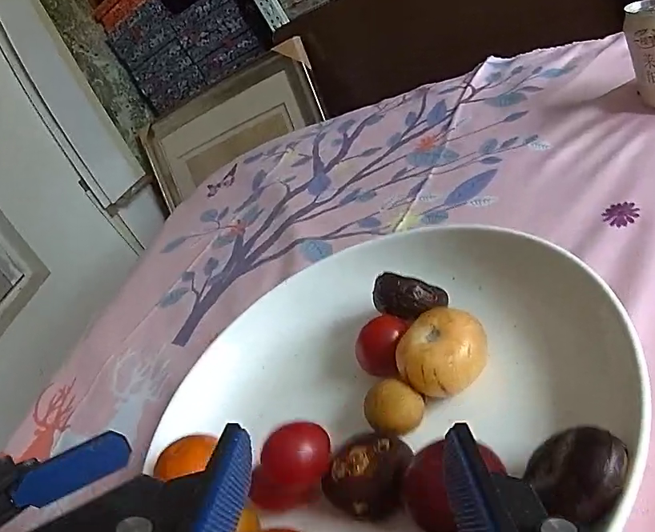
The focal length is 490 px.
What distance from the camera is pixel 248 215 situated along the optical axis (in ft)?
1.887

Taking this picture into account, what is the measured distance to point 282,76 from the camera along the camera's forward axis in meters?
1.262

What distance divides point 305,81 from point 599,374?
3.929ft

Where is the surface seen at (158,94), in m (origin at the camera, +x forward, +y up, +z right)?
(1.591, 0.608, -0.591)

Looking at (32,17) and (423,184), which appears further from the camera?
(32,17)

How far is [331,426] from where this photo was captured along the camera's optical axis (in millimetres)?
252

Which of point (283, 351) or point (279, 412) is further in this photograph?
point (283, 351)

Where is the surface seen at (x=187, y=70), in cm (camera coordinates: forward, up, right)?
(149.7, 65.3, -46.2)

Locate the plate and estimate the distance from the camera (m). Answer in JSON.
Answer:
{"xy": [585, 326], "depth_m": 0.195}

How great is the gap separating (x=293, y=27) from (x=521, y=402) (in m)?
1.254

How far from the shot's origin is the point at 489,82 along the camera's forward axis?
21.07 inches

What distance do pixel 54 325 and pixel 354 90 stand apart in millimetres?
1065

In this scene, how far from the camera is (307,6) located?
121.6 centimetres

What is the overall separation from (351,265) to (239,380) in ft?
0.332

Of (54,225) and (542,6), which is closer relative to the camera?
(542,6)

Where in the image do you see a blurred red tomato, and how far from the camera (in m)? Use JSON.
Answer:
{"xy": [296, 454], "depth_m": 0.207}

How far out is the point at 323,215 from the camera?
18.56 inches

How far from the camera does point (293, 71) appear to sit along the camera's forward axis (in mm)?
1240

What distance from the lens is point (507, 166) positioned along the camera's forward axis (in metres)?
0.382
